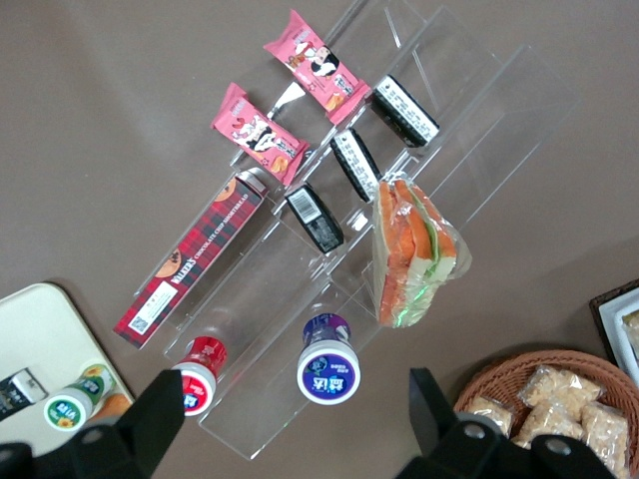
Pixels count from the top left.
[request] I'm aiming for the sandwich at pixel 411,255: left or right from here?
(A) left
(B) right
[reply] B
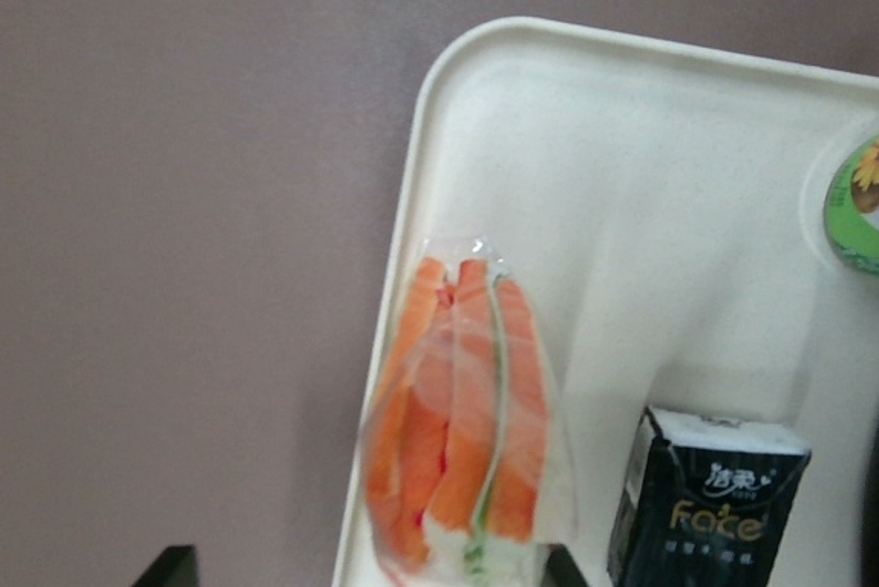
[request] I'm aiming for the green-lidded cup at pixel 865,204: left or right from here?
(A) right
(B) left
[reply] A
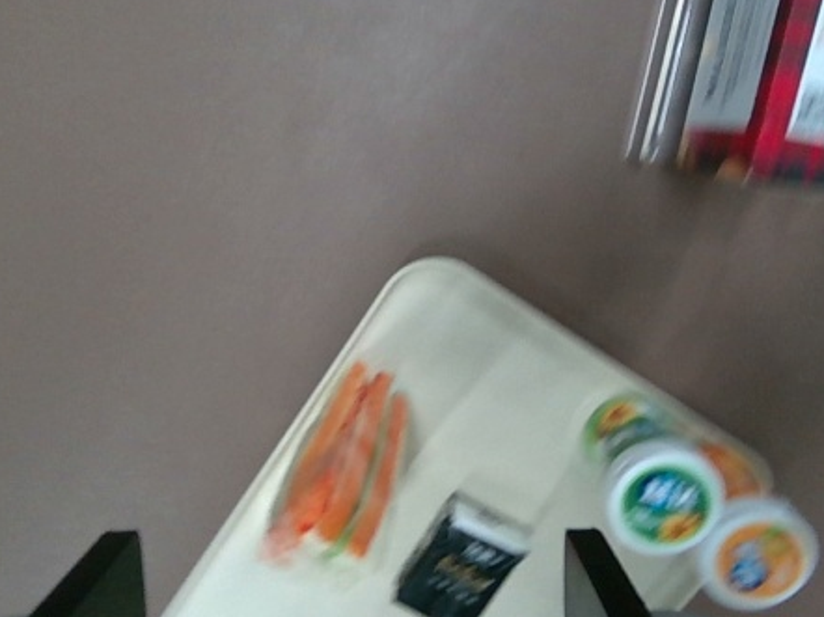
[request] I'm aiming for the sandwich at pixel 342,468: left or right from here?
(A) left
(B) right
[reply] A
